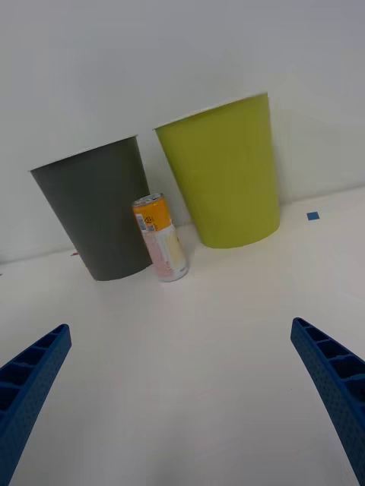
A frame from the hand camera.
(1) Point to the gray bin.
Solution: (99, 209)
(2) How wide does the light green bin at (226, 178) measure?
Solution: Roughly 16.5 cm.
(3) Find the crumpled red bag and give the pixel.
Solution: I can't tell, because I don't see any crumpled red bag.
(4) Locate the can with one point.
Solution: (161, 238)
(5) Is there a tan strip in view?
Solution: no
